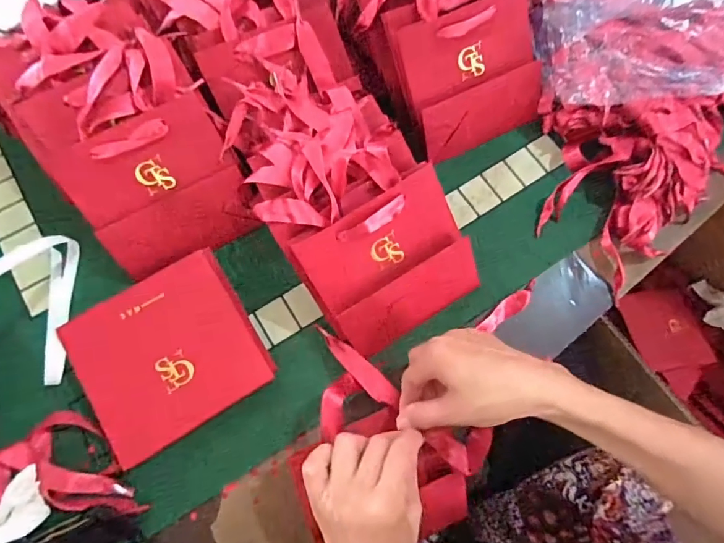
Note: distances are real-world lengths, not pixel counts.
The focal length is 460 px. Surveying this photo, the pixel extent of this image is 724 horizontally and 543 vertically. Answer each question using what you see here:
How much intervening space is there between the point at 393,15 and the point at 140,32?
0.226m

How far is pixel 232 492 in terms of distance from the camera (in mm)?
415

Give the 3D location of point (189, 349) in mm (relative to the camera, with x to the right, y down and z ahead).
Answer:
(-154, 70, 420)

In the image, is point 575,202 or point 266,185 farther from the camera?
point 575,202

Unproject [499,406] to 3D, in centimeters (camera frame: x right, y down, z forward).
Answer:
(9.9, 9.6, 32.0)

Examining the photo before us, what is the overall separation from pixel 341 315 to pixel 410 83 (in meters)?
0.237

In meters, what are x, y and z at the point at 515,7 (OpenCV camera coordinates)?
(0.147, -0.253, 0.421)

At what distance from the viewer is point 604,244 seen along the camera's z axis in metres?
0.448

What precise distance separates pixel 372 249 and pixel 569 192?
219 millimetres

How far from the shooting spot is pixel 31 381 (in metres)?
0.451

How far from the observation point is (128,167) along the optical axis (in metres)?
0.420

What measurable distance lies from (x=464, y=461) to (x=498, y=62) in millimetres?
377

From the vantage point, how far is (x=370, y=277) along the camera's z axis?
40.1 centimetres

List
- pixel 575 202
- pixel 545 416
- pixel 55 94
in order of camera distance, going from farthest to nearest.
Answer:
pixel 575 202, pixel 55 94, pixel 545 416

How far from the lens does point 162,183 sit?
43.4cm

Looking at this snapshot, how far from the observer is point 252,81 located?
17.23 inches

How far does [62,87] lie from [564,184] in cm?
47.3

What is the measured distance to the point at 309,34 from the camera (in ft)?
1.419

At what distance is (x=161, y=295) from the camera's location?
1.429 feet

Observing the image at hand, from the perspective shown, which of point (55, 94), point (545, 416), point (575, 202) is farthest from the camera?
point (575, 202)

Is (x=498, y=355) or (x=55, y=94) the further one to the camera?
(x=55, y=94)

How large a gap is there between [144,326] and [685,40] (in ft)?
1.857

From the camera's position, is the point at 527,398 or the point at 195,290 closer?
the point at 527,398
